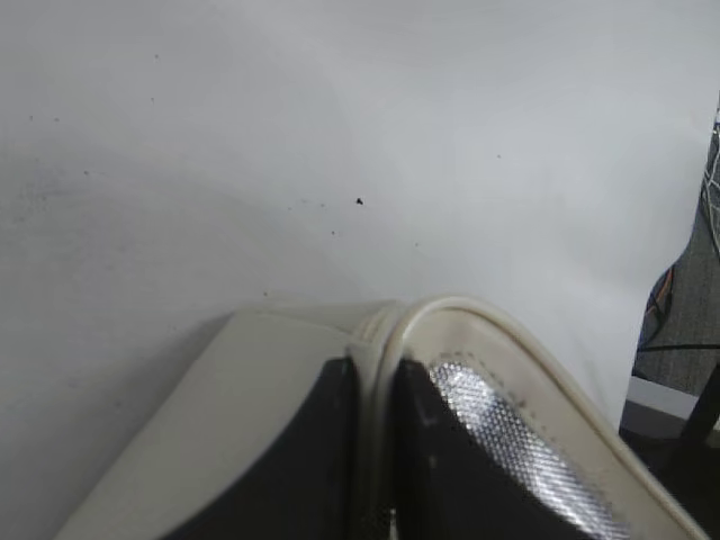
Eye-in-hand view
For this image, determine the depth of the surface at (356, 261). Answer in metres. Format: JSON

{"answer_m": 0.264}

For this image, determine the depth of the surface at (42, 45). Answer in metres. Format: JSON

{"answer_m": 0.223}

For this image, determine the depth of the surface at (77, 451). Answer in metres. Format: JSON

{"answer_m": 0.211}

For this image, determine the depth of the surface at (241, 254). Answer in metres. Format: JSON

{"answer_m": 0.244}

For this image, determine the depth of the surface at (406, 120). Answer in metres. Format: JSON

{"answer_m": 0.284}

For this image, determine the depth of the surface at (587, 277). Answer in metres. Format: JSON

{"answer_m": 0.321}

